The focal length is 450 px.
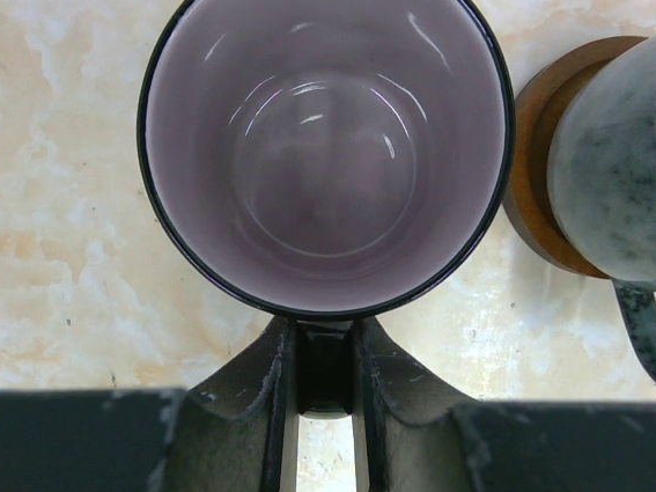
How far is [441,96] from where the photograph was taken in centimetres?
12.8

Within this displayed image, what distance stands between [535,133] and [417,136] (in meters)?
0.083

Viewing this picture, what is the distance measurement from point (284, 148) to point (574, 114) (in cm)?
11.0

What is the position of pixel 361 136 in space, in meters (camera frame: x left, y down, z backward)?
(-0.012, -0.040, -0.164)

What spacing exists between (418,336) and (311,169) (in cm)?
9.8

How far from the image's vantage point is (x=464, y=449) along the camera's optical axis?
0.115 feet

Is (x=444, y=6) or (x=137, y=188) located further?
(x=137, y=188)

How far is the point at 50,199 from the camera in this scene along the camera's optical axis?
205 mm

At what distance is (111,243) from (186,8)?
0.134 m

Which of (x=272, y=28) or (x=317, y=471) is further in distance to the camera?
(x=317, y=471)

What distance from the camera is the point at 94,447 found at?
3.1 centimetres

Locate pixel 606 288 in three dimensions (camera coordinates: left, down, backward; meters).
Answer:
(-0.136, 0.021, -0.218)

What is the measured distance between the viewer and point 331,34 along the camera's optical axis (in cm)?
13.2

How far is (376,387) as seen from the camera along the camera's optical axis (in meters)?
0.081

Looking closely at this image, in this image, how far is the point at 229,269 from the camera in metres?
0.114

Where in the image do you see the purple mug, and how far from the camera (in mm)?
(325, 151), 168 mm

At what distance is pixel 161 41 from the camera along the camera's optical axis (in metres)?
0.103

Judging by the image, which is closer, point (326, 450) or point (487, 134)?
point (487, 134)
